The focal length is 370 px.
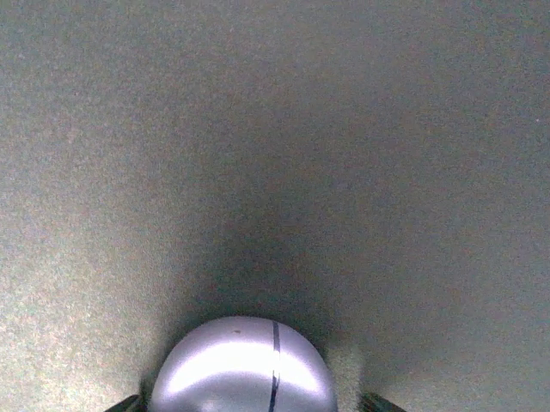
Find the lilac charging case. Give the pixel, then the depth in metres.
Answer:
(240, 369), 0.090 metres

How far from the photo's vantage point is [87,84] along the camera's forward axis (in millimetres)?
95

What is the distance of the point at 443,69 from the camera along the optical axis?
10.5 cm

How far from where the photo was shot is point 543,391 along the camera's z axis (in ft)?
0.392

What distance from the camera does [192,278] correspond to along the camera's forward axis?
0.104 metres

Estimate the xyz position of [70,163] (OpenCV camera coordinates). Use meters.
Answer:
(-0.056, -0.012, 0.097)

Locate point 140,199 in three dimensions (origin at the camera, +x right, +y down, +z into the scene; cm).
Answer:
(-3.7, -0.2, 10.0)

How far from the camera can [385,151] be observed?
0.106 metres

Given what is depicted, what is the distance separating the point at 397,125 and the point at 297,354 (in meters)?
0.067

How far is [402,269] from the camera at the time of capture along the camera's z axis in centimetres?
11.0

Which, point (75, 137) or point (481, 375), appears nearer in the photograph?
point (75, 137)

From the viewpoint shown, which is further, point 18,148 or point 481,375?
point 481,375

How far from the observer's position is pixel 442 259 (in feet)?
0.365

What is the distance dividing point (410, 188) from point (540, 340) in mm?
62

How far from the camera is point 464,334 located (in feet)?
0.376

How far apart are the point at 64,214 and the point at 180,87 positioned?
4.7cm

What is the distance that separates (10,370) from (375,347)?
0.107 m
